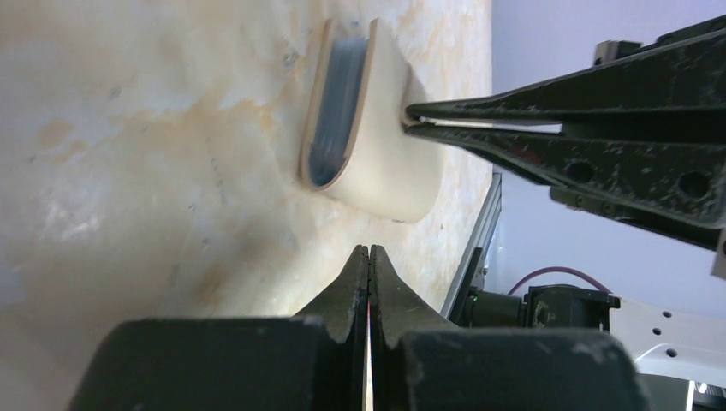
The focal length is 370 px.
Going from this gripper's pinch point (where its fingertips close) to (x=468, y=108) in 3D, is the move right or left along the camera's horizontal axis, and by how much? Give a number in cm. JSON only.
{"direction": "right", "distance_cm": 4.2}

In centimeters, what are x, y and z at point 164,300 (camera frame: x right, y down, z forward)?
(-5.6, 2.6, 10.2)

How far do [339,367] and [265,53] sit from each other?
0.116 metres

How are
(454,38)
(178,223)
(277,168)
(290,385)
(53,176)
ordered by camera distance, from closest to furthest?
(290,385) < (53,176) < (178,223) < (277,168) < (454,38)

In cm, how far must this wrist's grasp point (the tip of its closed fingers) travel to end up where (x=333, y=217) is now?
3.6

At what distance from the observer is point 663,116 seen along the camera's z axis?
0.111 meters

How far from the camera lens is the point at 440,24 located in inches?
11.98

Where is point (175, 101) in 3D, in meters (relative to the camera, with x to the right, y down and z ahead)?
(-0.053, -0.028, 0.100)

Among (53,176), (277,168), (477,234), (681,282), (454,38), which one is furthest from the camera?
(681,282)

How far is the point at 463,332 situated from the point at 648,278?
79.1 centimetres

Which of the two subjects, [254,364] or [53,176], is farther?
[53,176]

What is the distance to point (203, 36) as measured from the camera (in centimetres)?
10.6

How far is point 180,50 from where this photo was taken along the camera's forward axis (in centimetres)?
10.0

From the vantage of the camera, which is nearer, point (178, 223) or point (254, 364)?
point (254, 364)

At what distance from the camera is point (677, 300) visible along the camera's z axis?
0.639 meters

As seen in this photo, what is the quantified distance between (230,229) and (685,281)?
2.544ft

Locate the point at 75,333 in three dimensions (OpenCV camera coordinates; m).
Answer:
(-0.066, 0.029, 0.083)

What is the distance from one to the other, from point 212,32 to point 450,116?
9.7 cm

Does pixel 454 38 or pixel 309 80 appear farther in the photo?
pixel 454 38

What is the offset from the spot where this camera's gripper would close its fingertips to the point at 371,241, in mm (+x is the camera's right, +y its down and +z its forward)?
(1, 2, 67)

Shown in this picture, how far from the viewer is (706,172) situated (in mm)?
98

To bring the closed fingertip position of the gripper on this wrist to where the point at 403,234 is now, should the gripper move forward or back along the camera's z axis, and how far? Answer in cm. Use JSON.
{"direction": "forward", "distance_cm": 11.5}

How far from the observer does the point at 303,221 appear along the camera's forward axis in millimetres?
157

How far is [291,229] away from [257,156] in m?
0.034

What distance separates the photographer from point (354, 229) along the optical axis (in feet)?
0.644

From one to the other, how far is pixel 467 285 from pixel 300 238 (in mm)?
331

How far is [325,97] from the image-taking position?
0.524 feet
